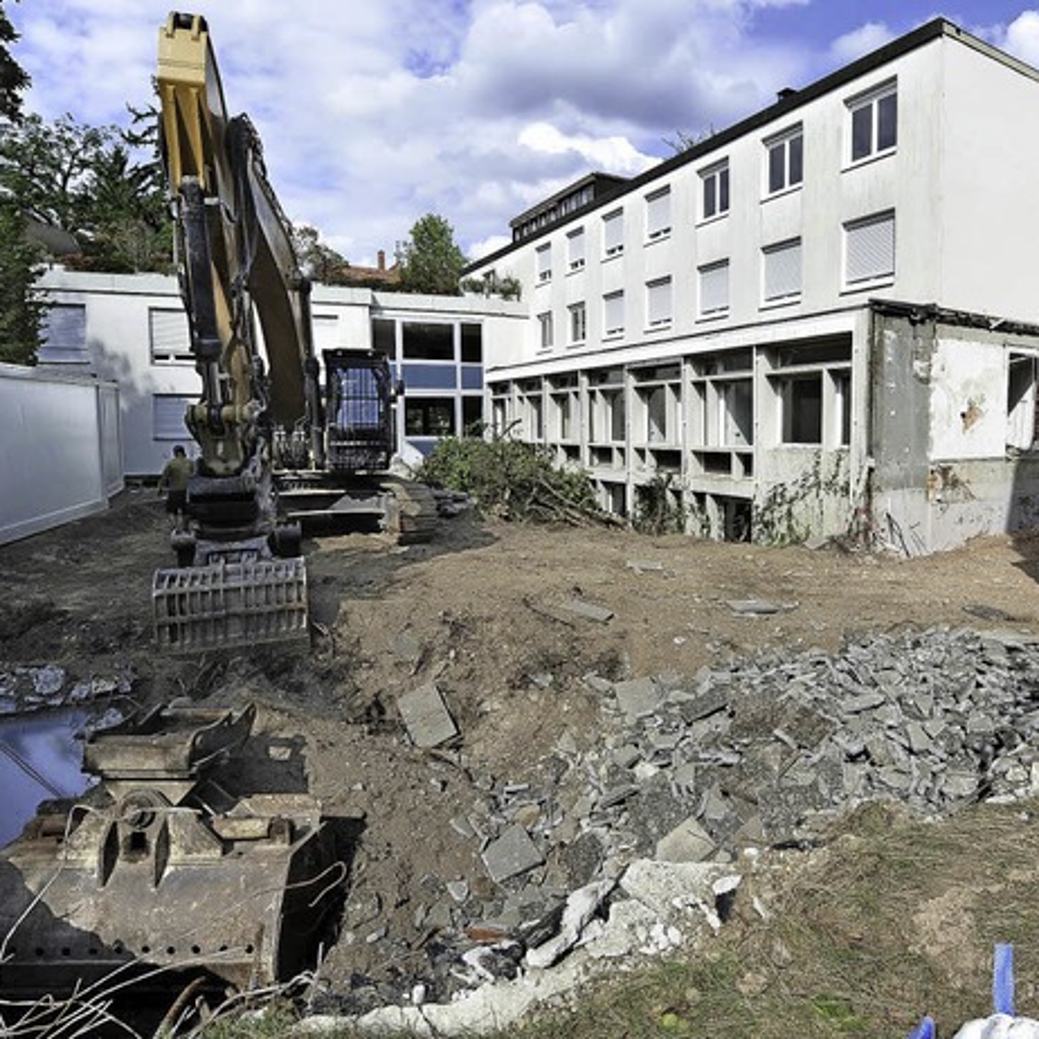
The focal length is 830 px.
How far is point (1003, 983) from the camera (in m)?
2.902
